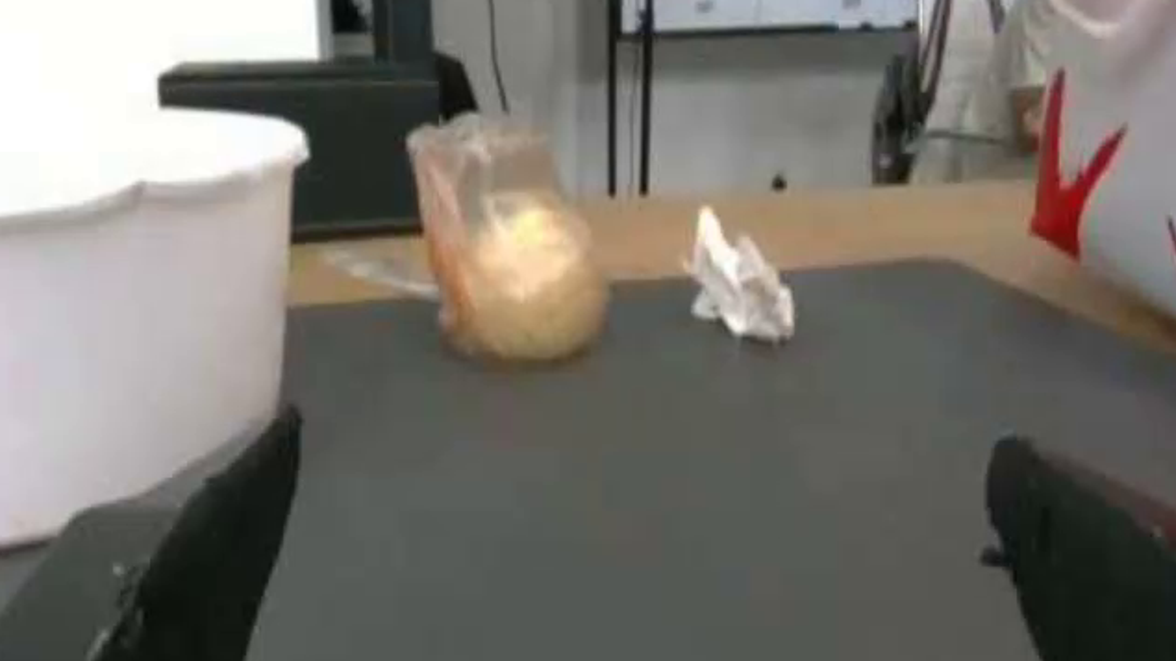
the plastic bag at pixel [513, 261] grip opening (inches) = 3.2
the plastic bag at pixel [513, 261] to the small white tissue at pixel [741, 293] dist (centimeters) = 12.7
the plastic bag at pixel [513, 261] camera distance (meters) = 0.439
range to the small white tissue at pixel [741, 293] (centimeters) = 48.2
